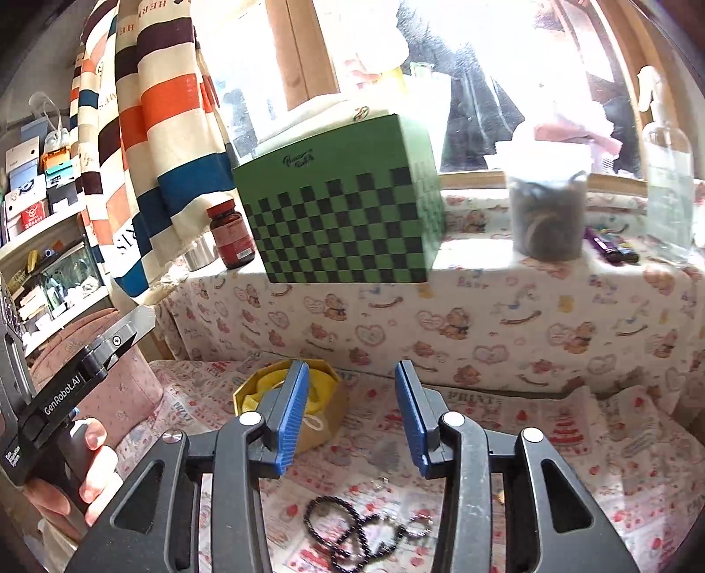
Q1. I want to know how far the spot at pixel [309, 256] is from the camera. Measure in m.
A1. 0.250

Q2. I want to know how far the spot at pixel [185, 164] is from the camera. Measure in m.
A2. 0.290

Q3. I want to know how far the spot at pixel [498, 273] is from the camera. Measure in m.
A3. 0.205

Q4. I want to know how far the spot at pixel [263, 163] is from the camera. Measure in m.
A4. 0.213

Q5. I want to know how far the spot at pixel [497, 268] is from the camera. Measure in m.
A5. 0.205

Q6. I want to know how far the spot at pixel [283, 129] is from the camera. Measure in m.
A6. 0.231

